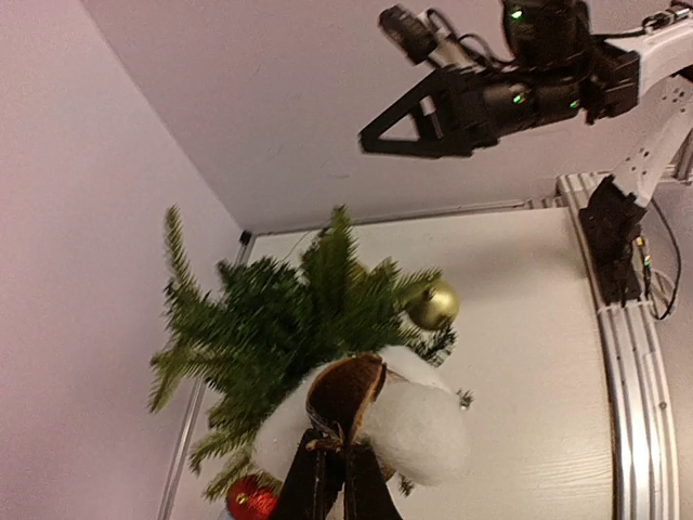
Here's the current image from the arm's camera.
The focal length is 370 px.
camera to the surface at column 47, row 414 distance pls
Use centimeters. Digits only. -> 39.5
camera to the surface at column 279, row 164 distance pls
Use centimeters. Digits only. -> 73.5
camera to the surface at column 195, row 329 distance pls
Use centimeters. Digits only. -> 23.4
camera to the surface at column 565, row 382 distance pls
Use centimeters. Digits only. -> 44.4
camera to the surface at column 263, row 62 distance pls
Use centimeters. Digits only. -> 56.0
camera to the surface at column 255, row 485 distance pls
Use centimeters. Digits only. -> 27.8
